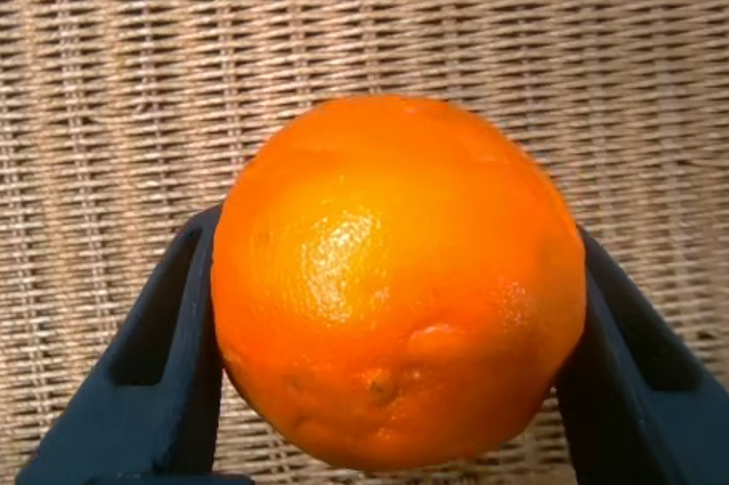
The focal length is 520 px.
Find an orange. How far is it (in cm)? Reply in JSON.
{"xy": [401, 289], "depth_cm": 7.5}
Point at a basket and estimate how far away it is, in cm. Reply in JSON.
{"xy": [67, 90], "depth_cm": 19.9}
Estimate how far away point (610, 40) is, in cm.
20.3
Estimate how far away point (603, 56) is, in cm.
20.4
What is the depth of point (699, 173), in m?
0.205
